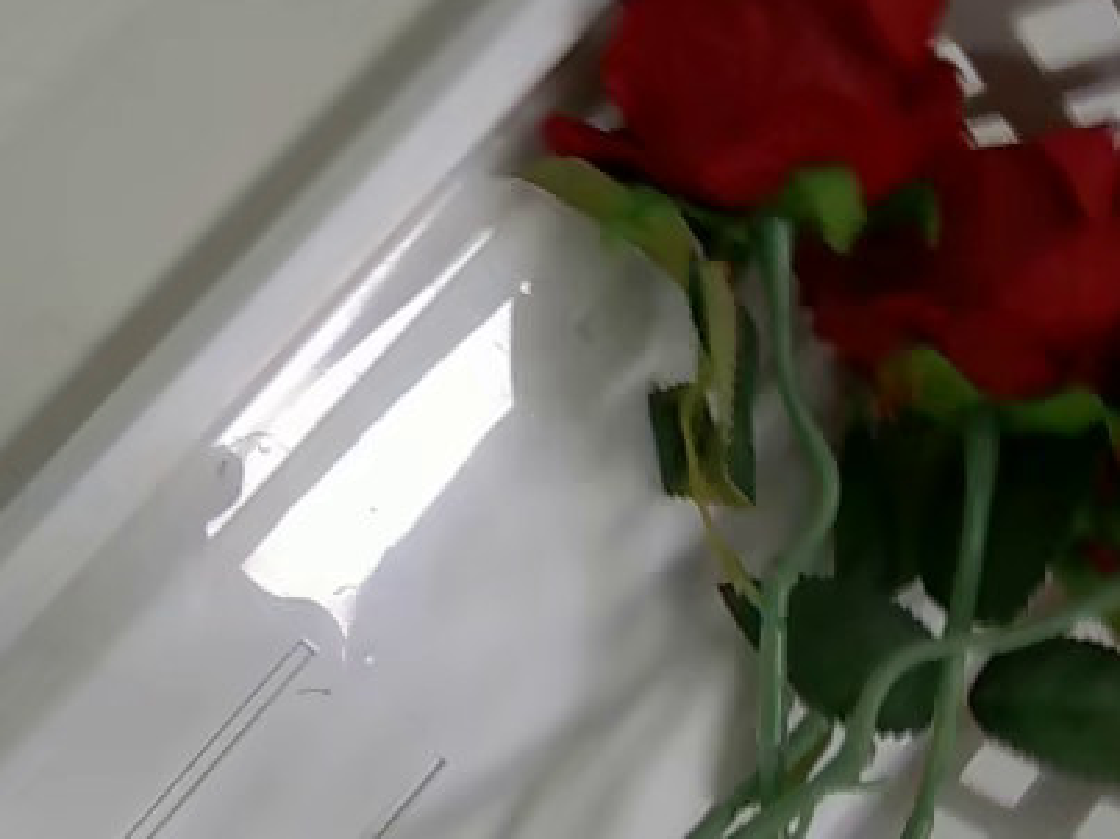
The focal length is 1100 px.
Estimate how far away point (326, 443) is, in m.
0.26
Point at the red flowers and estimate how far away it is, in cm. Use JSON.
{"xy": [787, 56], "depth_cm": 20.8}
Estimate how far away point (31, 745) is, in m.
0.24
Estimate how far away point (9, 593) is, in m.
0.21
